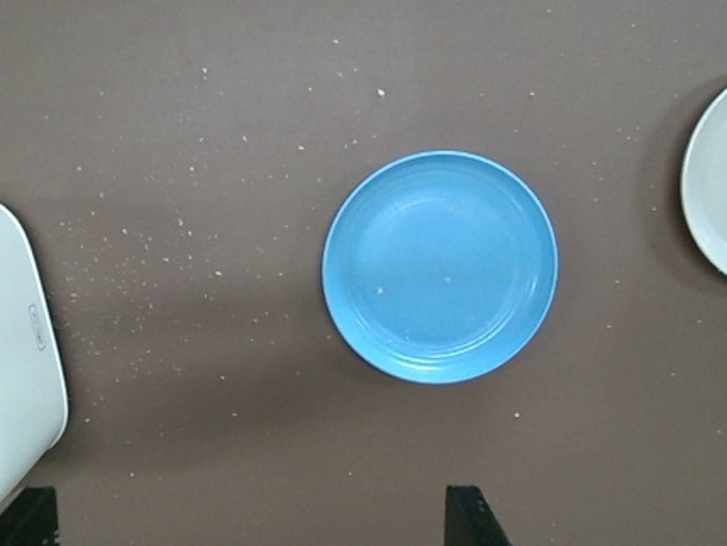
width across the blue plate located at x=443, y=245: 19.7 centimeters.
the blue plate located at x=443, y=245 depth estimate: 56.2 centimeters.
